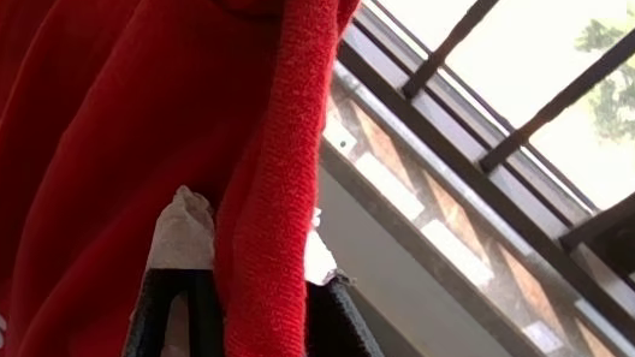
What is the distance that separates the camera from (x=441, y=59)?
92.9 cm

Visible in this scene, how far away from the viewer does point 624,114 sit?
89.4 centimetres

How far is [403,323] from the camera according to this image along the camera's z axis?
108.3 cm

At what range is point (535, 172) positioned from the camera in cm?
96.0

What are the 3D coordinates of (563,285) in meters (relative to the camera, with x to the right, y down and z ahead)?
(0.274, 0.124, 0.944)

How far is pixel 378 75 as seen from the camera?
0.943m

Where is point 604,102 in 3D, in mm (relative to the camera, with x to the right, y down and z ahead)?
(292, -76, 890)

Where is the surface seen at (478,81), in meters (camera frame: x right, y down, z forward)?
(0.179, -0.110, 0.963)

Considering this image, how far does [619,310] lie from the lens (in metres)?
0.922

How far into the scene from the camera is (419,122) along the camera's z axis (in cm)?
95.8

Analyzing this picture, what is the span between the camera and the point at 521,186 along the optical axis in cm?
95.7

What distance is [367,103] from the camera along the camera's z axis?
96.7cm
